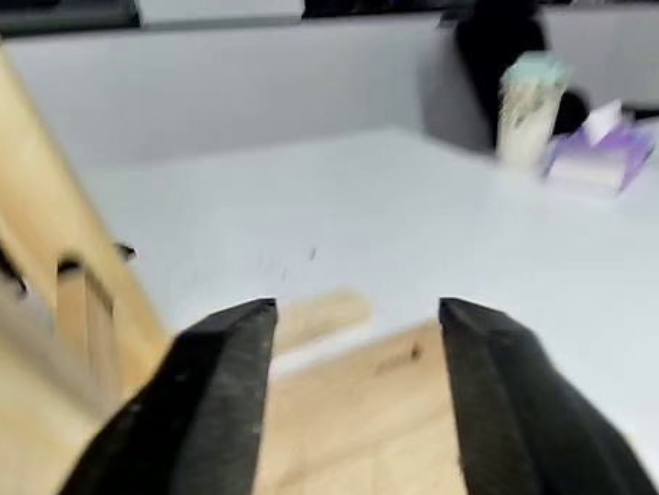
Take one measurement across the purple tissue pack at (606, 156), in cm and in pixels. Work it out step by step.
Actual size: about 11.9 cm
Edges: (552, 146), (641, 164)
Apparent size = sqrt((641 - 552)^2 + (164 - 146)^2) = 91 px
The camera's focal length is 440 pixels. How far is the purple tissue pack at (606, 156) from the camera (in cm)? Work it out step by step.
Depth = focal length * actual size / apparent size = 440 * 11.9 / 91 = 57.5 cm
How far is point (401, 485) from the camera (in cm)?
21.8
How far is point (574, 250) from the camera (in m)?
0.461
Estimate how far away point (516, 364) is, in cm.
7.2
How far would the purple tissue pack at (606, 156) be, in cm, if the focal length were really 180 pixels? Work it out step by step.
Depth = focal length * actual size / apparent size = 180 * 11.9 / 91 = 23.5 cm
